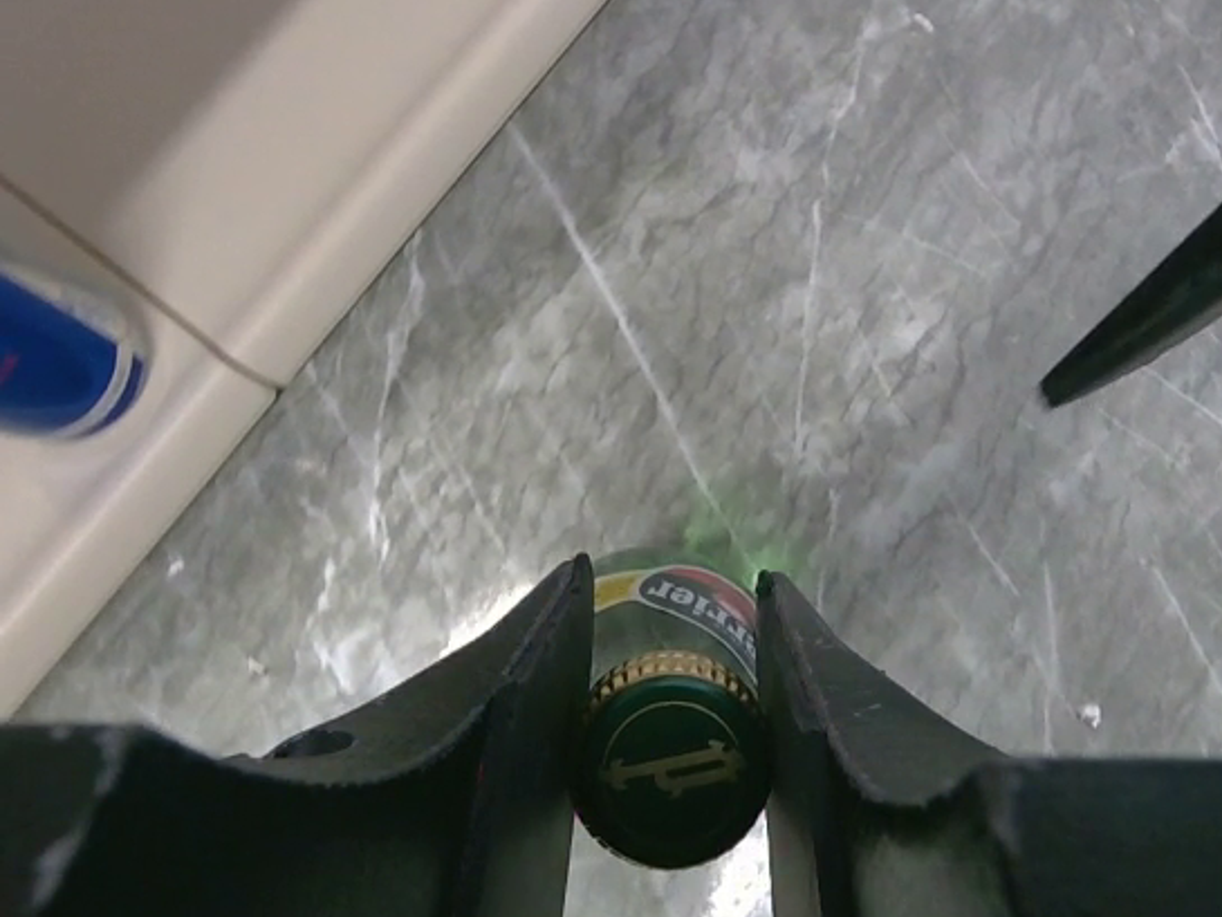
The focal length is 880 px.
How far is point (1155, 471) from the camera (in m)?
0.32
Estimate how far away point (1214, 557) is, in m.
0.32
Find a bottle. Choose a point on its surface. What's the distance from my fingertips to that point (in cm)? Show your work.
Where the fingertips would meet: pixel (679, 589), depth ≈ 14.9 cm
Bottle: pixel (72, 357), depth ≈ 25.4 cm
Ahead = object depth - fingertip depth = 25.4 - 14.9 = 10.5 cm
Right of the fingertips ≈ -18.2 cm
Down from the fingertips ≈ -5.5 cm
Distance = sqrt(ahead^2 + right^2 + down^2) = sqrt(10.5^2 + (-18.2)^2 + (-5.5)^2) = 21.7 cm
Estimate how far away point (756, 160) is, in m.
0.32
